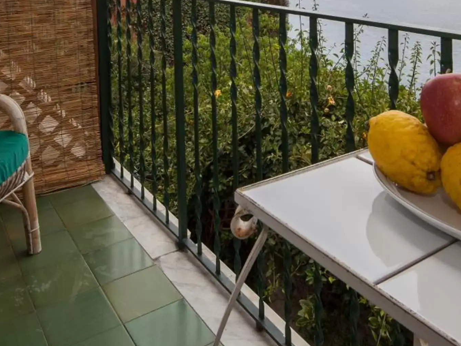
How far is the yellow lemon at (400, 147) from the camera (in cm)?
69.2
